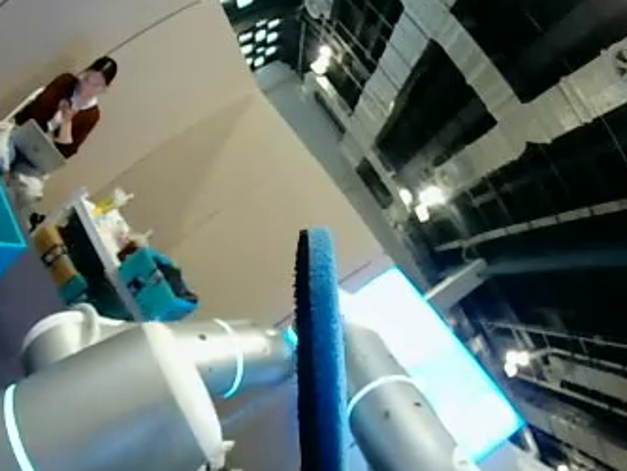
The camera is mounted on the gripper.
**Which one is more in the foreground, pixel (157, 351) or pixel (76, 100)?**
pixel (157, 351)

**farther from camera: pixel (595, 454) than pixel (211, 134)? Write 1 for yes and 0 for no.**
1

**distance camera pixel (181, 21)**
It's 7.0 ft away.

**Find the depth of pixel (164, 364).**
Looks like 0.6 ft.

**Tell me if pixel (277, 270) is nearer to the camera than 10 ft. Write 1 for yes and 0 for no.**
1

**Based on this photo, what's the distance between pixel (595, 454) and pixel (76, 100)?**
~28.9 ft

